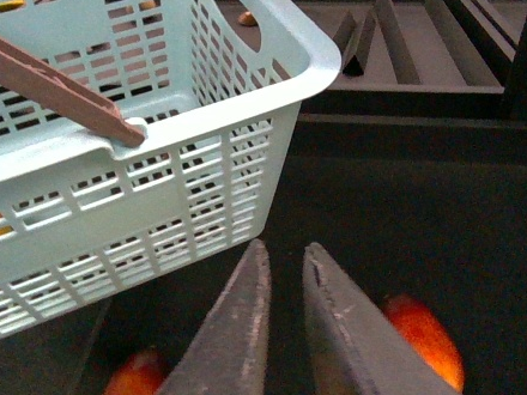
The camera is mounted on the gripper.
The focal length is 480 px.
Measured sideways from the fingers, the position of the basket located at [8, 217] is 126 mm left.
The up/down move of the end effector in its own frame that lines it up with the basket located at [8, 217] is 77 mm down.
